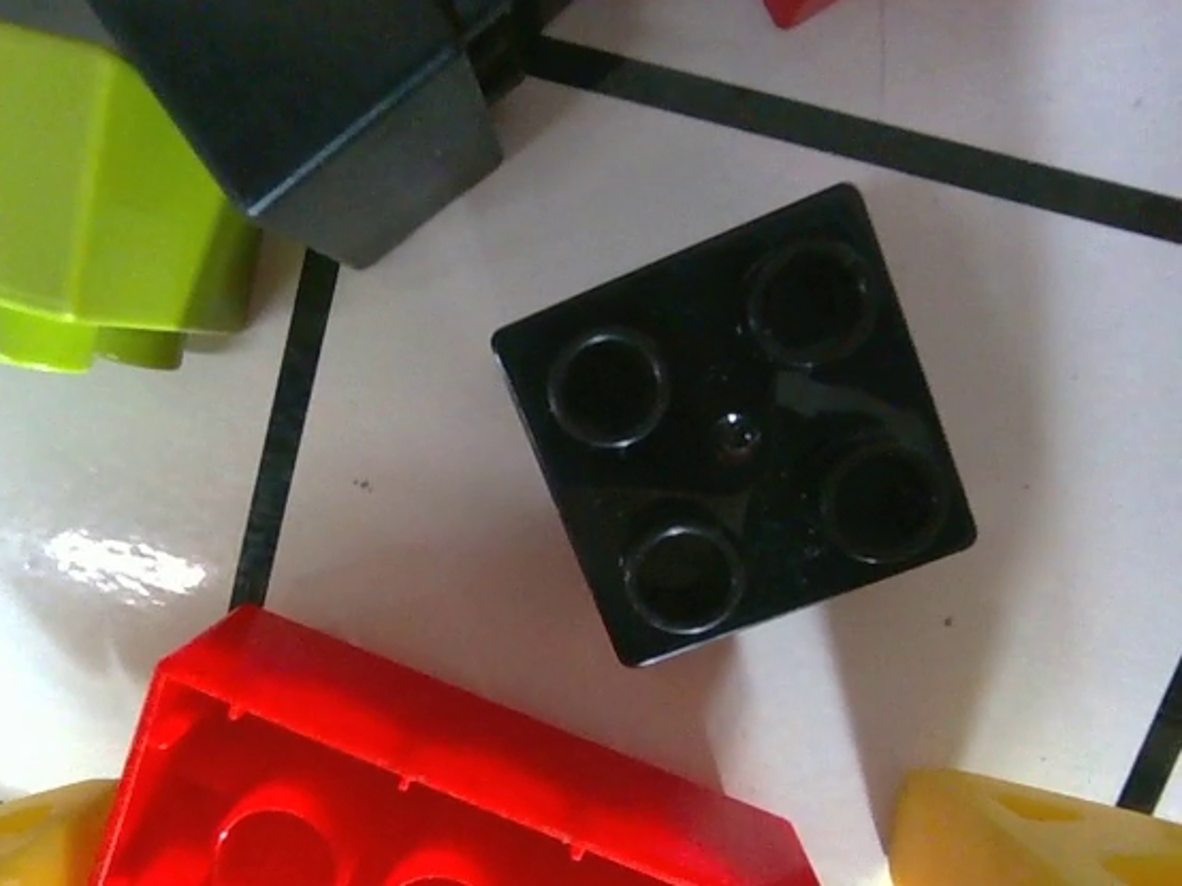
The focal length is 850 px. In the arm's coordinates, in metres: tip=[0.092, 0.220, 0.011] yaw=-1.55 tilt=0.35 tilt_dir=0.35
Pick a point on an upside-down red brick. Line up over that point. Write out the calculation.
Upside-down red brick: at (457, 833)
Spot straight below the gripper: (517, 821)
Offset right in the image ≈ -0.005 m
Offset up in the image ≈ 0.004 m
Image right, in the arm's axes = (cos(yaw), sin(yaw)) = (cos(-1.55), sin(-1.55)) = (0.021, -1.000)
Image up, in the arm's axes = (-sin(yaw), cos(yaw)) = (1.000, 0.021)
Move = offset right × image right + offset up × image up = -0.005 × (0.021, -1.000) + 0.004 × (1.000, 0.021) = (0.004, 0.005) m
Goal = tip + move = (0.092, 0.220) + (0.004, 0.005) = (0.096, 0.225) m
Distance to move = √(0.004² + 0.005²) = 0.006 m
Lined up before moving (within 0.02 m)? 0.006 < 0.02, so yes
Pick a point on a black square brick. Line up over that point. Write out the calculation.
Black square brick: at (735, 423)
Spot straight below the gripper: (517, 821)
Offset right in the image ≈ 0.021 m
Offset up in the image ≈ 0.045 m
Image right, in the arm's axes = (cos(yaw), sin(yaw)) = (cos(-1.55), sin(-1.55)) = (0.021, -1.000)
Image up, in the arm's axes = (-sin(yaw), cos(yaw)) = (1.000, 0.021)
Move = offset right × image right + offset up × image up = 0.021 × (0.021, -1.000) + 0.045 × (1.000, 0.021) = (0.045, -0.020) m
Goal = tip + move = (0.092, 0.220) + (0.045, -0.020) = (0.137, 0.200) m
Distance to move = √(0.045² + (-0.020)²) = 0.049 m
Lined up before moving (within 0.02 m)? 0.049 ≥ 0.02, so no
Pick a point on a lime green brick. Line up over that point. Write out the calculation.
Lime green brick: at (9, 182)
Spot straight below the gripper: (517, 821)
Offset right in the image ≈ -0.032 m
Offset up in the image ≈ 0.063 m
Image right, in the arm's axes = (cos(yaw), sin(yaw)) = (cos(-1.55), sin(-1.55)) = (0.021, -1.000)
Image up, in the arm's axes = (-sin(yaw), cos(yaw)) = (1.000, 0.021)
Move = offset right × image right + offset up × image up = -0.032 × (0.021, -1.000) + 0.063 × (1.000, 0.021) = (0.062, 0.033) m
Goal = tip + move = (0.092, 0.220) + (0.062, 0.033) = (0.154, 0.253) m
Distance to move = √(0.062² + 0.033²) = 0.070 m
Lined up before moving (within 0.02 m)? 0.070 ≥ 0.02, so no
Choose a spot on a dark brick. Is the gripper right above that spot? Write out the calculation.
Dark brick: at (318, 86)
Spot straight below the gripper: (517, 821)
Offset right in the image ≈ -0.009 m
Offset up in the image ≈ 0.067 m
Image right, in the arm's axes = (cos(yaw), sin(yaw)) = (cos(-1.55), sin(-1.55)) = (0.021, -1.000)
Image up, in the arm's axes = (-sin(yaw), cos(yaw)) = (1.000, 0.021)
Move = offset right × image right + offset up × image up = -0.009 × (0.021, -1.000) + 0.067 × (1.000, 0.021) = (0.067, 0.010) m
Goal = tip + move = (0.092, 0.220) + (0.067, 0.010) = (0.159, 0.230) m
Distance to move = √(0.067² + 0.010²) = 0.068 m
Lined up (within 0.02 m)? 0.068 ≥ 0.02, so no
